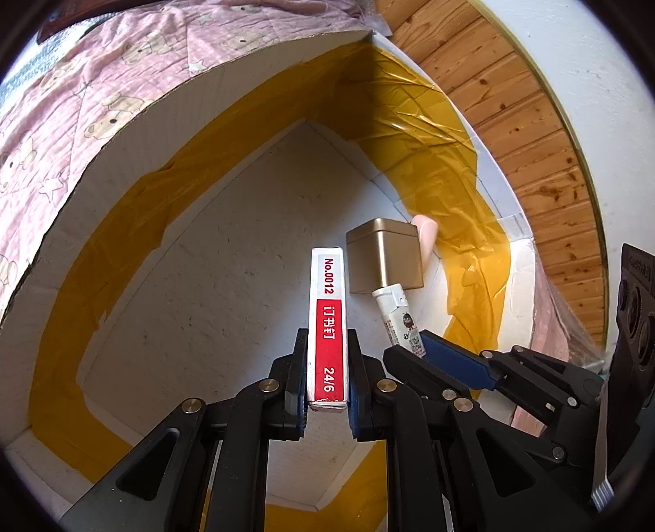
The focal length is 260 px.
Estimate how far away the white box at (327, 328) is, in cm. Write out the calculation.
Real span ≈ 1.5 cm
Edge pixels: (308, 328), (346, 328)
Apparent span = 346 − 308 = 38 px
Distance from the camera = focal length × real span ÷ apparent span = 260 × 1.5 ÷ 38 = 10.3 cm
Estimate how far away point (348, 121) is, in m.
0.185
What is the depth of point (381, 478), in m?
0.139
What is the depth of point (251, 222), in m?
0.174
